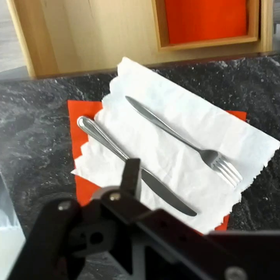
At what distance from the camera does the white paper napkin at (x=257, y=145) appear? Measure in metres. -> 0.38 m
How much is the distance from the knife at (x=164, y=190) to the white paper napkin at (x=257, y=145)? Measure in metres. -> 0.15 m
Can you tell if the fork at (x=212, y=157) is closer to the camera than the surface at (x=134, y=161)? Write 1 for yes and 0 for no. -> 0
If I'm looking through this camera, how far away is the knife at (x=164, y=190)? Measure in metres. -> 0.44 m
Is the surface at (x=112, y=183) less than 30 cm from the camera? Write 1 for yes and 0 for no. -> 0
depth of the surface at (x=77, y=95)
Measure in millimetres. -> 401 mm
